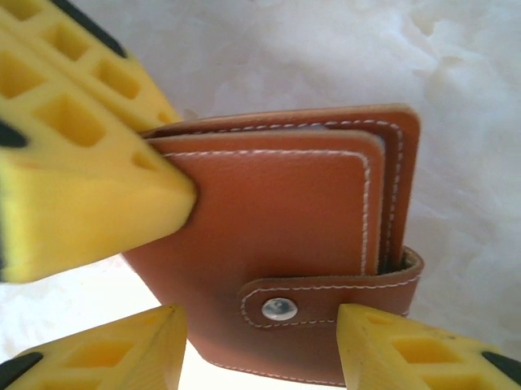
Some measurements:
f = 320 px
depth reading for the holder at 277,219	0.073 m
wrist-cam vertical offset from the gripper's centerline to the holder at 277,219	0.036 m up
